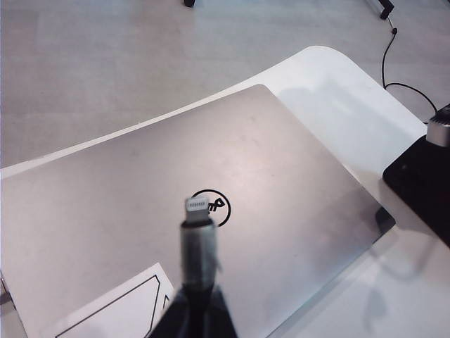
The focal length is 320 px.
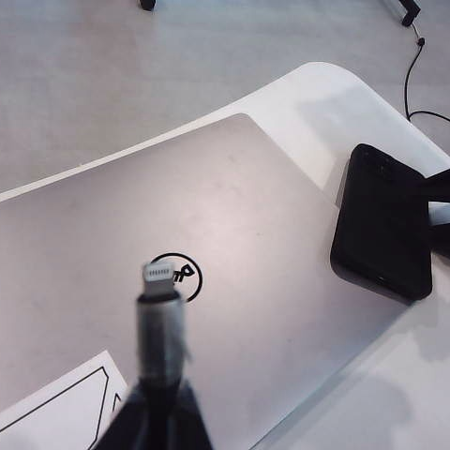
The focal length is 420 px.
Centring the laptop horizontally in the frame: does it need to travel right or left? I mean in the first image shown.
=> right
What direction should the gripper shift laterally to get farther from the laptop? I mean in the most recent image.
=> right
